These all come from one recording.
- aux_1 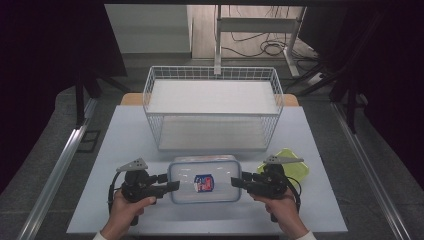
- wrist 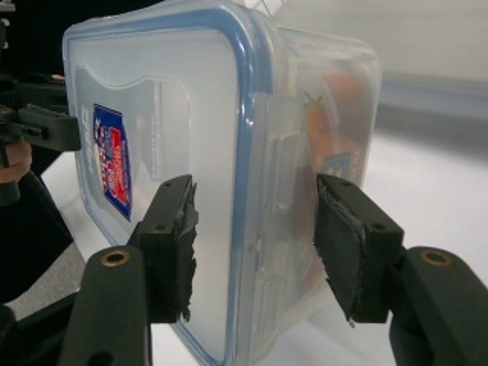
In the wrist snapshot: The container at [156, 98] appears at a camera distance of 13.4 cm.
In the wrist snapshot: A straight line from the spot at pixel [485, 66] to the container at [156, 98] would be 21.0 cm long.
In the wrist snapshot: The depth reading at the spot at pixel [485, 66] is 21.7 cm.
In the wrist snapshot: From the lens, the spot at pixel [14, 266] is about 113.5 cm away.
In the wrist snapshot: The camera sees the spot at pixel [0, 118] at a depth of 20.1 cm.
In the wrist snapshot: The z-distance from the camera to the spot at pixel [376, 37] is 28.4 cm.
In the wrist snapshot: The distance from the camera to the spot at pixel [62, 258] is 148.5 cm.
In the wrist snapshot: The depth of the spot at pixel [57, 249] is 125.0 cm.
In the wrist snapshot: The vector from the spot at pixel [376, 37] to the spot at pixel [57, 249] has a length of 133.7 cm.
